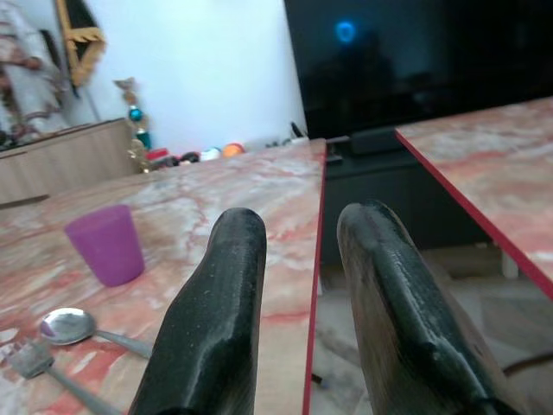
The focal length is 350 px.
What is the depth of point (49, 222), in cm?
73.8
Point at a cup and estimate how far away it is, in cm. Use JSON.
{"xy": [104, 237], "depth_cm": 38.3}
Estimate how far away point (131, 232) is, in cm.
41.1
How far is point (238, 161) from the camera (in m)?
0.904
